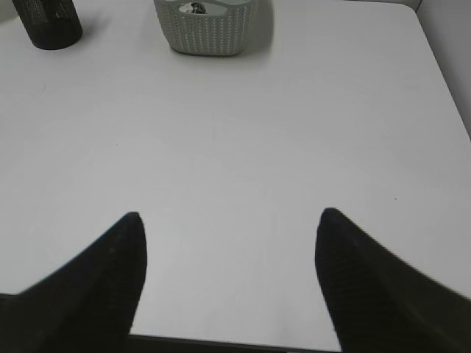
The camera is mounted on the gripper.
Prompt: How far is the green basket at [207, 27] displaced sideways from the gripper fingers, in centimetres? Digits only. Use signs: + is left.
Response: 2.8

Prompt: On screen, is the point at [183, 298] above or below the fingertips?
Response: below

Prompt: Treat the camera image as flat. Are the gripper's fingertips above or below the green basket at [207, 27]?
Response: below

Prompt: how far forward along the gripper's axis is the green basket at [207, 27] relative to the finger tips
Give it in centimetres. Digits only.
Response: 42.8

